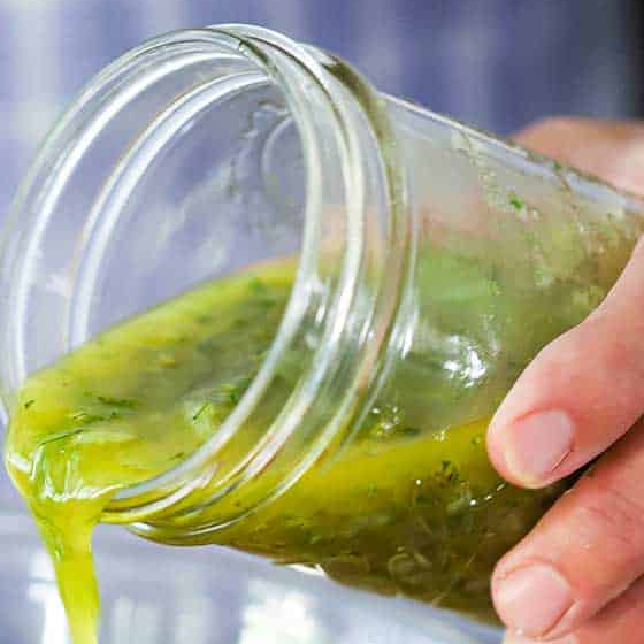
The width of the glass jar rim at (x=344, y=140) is 3.0 inches.
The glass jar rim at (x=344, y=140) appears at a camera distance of 15.9 inches.
